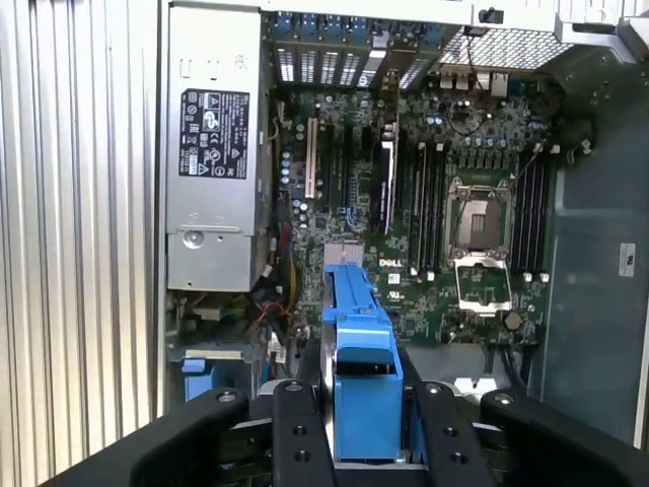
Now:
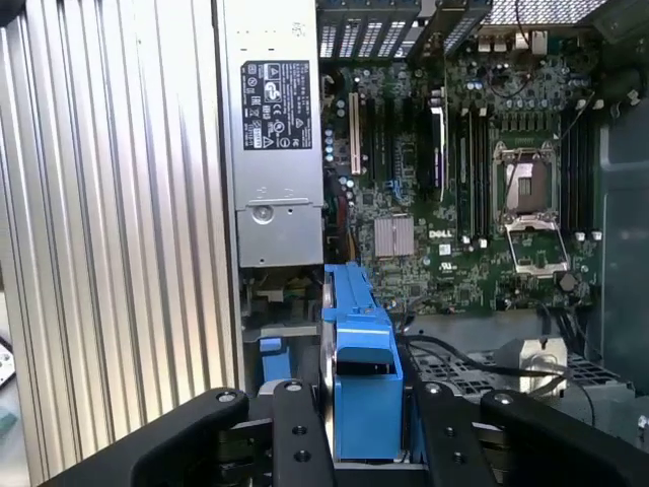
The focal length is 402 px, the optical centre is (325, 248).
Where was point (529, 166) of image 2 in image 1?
[484, 204]
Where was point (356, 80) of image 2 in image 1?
[317, 106]
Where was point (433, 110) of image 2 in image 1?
[384, 144]
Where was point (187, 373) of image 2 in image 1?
[131, 379]
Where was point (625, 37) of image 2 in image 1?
[579, 88]
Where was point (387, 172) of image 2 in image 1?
[342, 199]
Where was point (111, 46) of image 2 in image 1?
[79, 50]
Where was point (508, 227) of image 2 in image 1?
[457, 262]
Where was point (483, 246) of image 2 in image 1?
[430, 278]
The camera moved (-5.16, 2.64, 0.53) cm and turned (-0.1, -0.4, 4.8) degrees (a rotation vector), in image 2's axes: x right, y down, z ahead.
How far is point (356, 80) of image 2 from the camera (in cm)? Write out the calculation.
Same point in image 1: (317, 106)
Lens distortion: small
Corrected for the turn = (317, 106) rotated by (0.1, 0.4, -4.8) degrees = (308, 106)
Disparity in x = 308 - 356 = -48 px
Pixels from centre = 308 - 325 = -17 px
Depth = (focal length * move right - pixels from centre * move ahead) / disparity = (402 * (-5.16) - (-17) * 0.53) / (-48) = (-2074.32 - (-9.01)) / (-48) = -2065.31 / (-48) = 43.0 cm
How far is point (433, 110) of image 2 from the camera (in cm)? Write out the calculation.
Same point in image 1: (384, 144)
Lens distortion: small
Corrected for the turn = (384, 144) rotated by (0.1, 0.4, -4.8) degrees = (378, 138)
Disparity in x = 378 - 433 = -55 px
Pixels from centre = 378 - 325 = 53 px
Depth = (focal length * move right - pixels from centre * move ahead) / disparity = (402 * (-5.16) - 53 * 0.53) / (-55) = (-2074.32 - 28.09) / (-55) = -2102.41 / (-55) = 38.2 cm
